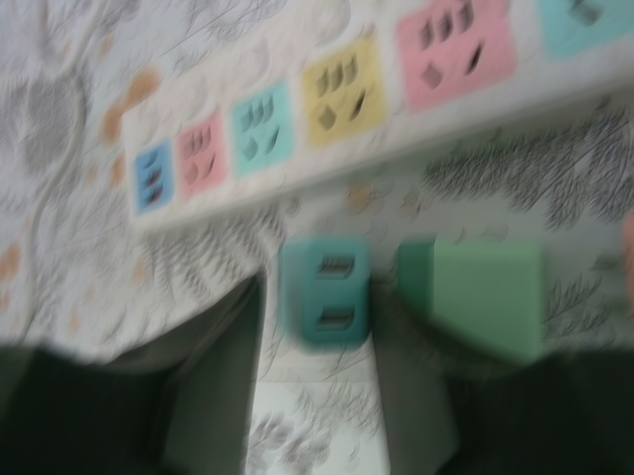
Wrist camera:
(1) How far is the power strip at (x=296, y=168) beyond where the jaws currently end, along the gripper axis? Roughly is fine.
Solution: 41 millimetres
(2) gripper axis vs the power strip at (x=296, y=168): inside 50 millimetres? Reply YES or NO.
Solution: YES
